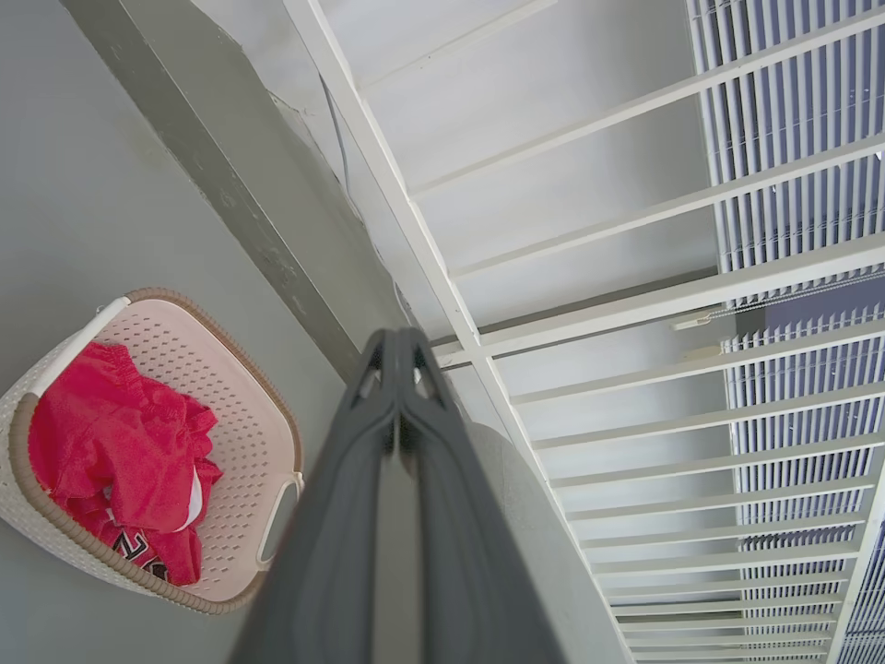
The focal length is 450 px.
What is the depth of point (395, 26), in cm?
80.3
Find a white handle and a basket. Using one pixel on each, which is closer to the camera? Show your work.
White handle: at (83, 337), depth: about 32.3 cm
Basket: at (185, 353), depth: about 48.8 cm
Depths: 32.3 < 48.8
Answer: white handle
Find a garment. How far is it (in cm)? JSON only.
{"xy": [120, 445], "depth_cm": 38.0}
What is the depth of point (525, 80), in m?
0.86
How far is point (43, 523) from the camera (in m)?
0.30
